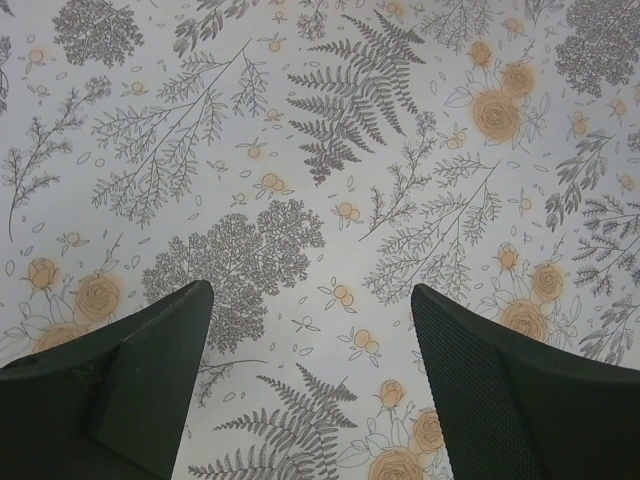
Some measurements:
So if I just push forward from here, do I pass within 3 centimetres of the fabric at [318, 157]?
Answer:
No
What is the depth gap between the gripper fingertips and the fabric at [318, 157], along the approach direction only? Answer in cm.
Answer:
15.7 centimetres
